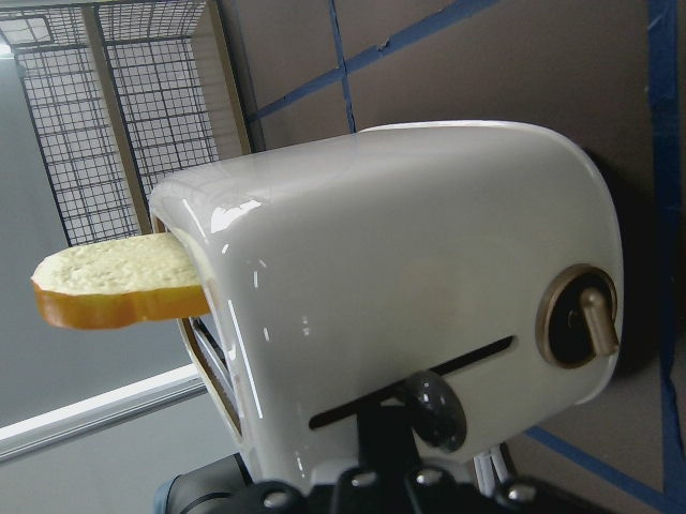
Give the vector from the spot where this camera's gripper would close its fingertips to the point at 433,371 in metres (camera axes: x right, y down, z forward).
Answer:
(0.017, -0.022, 0.002)

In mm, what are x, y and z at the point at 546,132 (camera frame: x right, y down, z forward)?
(83, -51, 209)

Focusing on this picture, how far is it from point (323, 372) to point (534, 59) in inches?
6.71

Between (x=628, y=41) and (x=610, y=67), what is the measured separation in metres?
0.011

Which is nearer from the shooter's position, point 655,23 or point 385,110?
point 655,23

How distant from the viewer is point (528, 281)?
172 mm

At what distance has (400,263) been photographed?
156 millimetres

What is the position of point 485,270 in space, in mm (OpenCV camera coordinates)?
(46, 6, 166)

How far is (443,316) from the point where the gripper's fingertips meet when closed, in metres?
0.044

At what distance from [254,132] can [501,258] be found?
0.518 metres

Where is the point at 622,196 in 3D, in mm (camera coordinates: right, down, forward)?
(111, -23, 201)

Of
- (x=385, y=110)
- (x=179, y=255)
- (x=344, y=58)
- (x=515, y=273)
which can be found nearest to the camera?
(x=515, y=273)

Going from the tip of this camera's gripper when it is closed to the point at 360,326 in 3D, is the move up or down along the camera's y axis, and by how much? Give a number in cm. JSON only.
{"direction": "up", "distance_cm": 3.8}

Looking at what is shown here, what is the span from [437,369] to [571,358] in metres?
0.055

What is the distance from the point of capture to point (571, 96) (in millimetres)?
211

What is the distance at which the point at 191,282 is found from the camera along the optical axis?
0.191m

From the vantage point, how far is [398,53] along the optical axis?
314 mm

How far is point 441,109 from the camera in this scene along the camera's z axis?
0.290 meters

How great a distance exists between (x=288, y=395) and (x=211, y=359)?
14.0cm

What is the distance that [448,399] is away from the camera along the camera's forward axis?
149 mm

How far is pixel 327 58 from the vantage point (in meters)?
0.402

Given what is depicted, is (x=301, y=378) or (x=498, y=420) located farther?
(x=498, y=420)

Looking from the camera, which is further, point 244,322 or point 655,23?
point 655,23

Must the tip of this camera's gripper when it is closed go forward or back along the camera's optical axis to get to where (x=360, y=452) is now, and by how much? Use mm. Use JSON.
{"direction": "back", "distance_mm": 29}

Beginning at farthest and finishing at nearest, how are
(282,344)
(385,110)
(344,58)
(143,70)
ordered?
(143,70), (344,58), (385,110), (282,344)

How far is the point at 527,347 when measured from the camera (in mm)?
176

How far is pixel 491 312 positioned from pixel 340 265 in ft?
0.184
